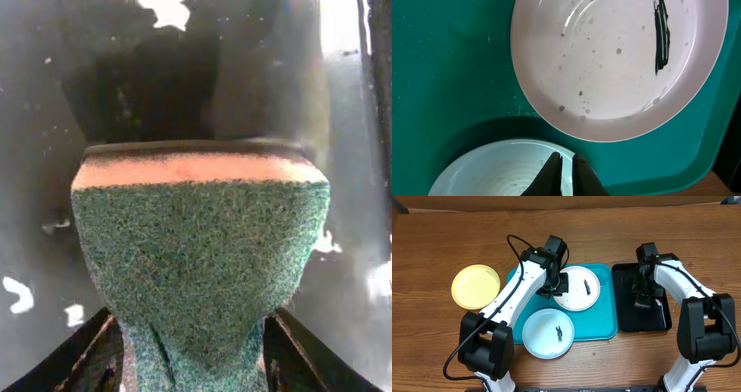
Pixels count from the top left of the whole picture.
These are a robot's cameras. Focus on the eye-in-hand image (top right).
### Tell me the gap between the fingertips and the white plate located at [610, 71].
About 4.1 in.

